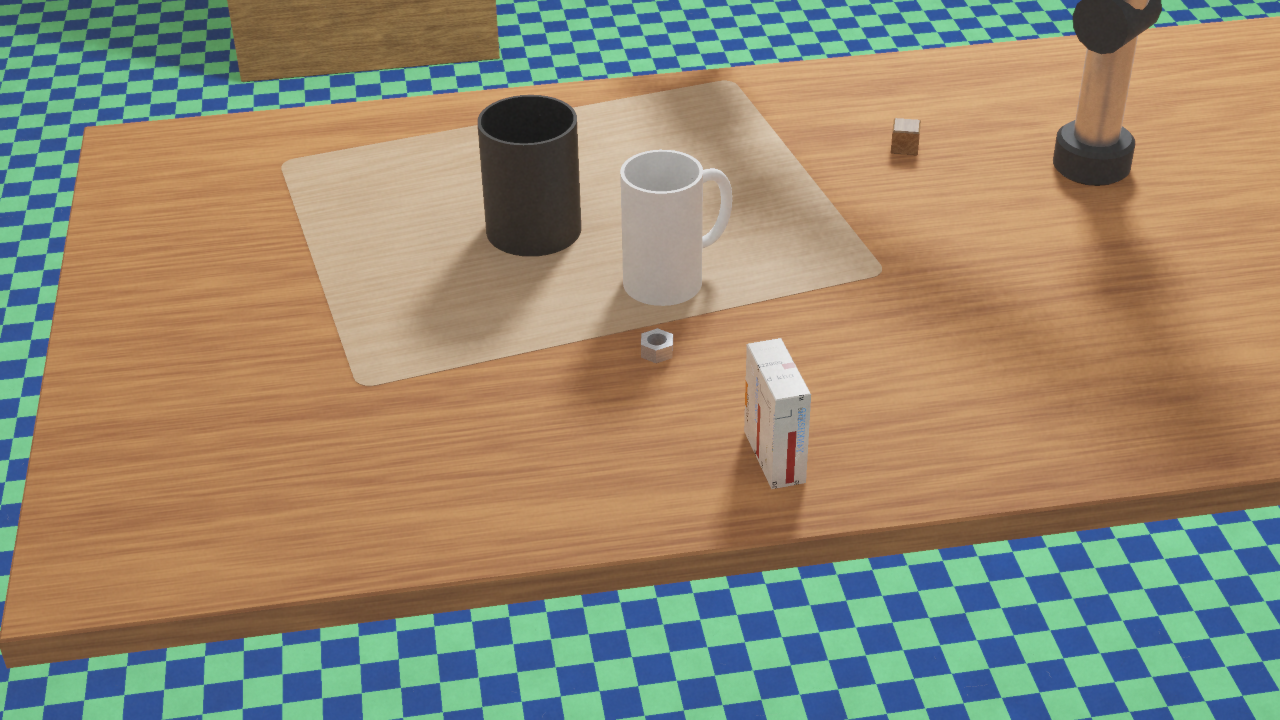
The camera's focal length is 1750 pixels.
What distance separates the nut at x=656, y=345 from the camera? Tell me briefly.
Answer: 142 centimetres, roughly.
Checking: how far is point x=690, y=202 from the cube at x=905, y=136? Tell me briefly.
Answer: I get 32 centimetres.
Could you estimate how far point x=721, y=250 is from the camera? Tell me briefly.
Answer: I'd say 155 centimetres.
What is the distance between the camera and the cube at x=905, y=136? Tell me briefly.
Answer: 166 centimetres or so.
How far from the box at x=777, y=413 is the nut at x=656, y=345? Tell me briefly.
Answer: Roughly 19 centimetres in a straight line.
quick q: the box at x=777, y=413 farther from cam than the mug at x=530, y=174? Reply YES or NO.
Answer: NO
